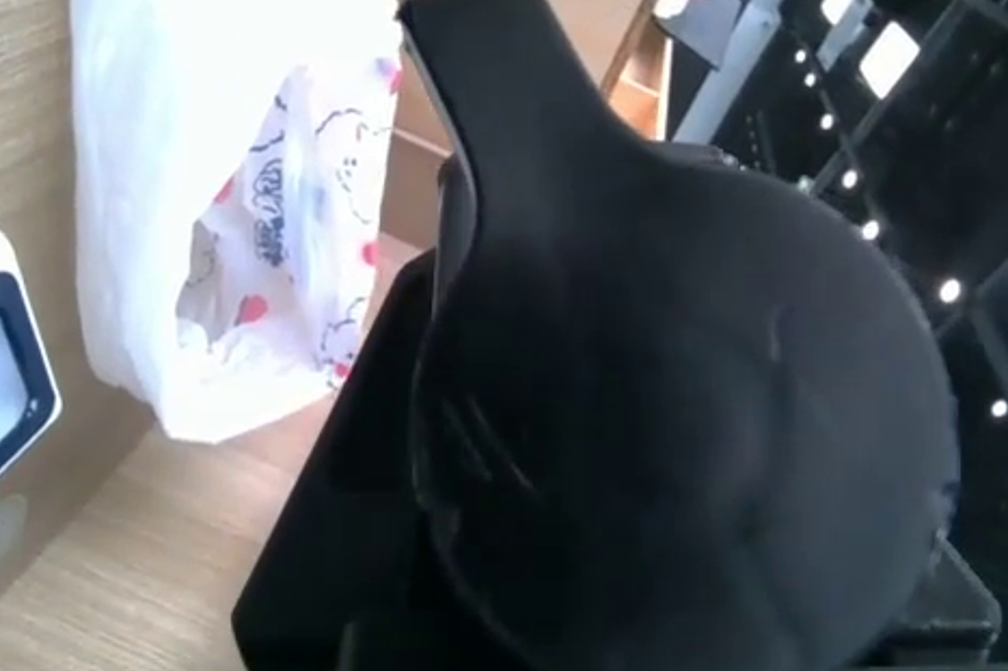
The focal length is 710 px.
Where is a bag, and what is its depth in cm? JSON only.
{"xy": [236, 35], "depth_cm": 30.0}
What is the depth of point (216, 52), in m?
0.30
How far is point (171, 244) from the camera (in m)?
0.33
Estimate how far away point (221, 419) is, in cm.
48.2
